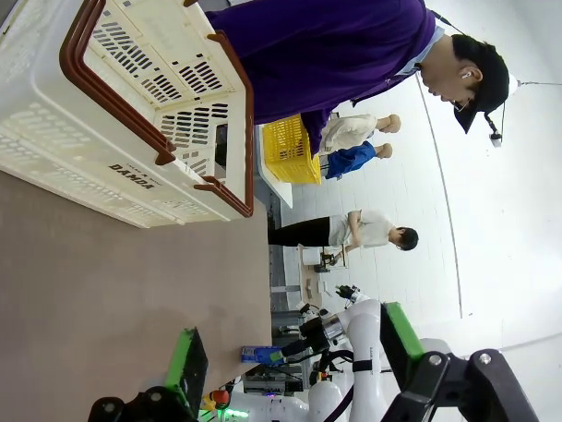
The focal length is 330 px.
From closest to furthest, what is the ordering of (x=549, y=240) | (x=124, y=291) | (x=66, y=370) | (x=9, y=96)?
(x=9, y=96) < (x=66, y=370) < (x=124, y=291) < (x=549, y=240)

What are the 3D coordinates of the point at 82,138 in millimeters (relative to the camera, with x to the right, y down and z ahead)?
(-148, -55, 216)

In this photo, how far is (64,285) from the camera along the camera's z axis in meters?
0.31

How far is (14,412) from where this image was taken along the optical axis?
0.637 ft

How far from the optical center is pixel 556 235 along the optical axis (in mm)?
2719

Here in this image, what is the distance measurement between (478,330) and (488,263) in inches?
27.38

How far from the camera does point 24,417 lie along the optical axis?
0.20 meters

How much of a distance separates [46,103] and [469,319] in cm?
365.6

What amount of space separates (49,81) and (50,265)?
223 mm

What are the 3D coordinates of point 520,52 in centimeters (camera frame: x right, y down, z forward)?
(293.6, -196.0, 300.1)

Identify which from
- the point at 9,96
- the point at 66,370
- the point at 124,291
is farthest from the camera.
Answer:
the point at 124,291

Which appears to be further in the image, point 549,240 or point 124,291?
point 549,240

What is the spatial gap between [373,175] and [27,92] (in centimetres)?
346.8

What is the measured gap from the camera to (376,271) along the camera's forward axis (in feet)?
10.89

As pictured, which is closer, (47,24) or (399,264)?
(47,24)

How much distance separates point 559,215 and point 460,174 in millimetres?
1299

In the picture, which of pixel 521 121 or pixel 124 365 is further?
pixel 521 121

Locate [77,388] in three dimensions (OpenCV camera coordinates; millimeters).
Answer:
(-227, 197, 289)

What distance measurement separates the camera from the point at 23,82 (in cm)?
15.4

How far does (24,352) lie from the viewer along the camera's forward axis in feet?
0.76

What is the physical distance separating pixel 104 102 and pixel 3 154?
5.19 inches

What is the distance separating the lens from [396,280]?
324.2 cm

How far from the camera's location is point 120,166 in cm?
27.0
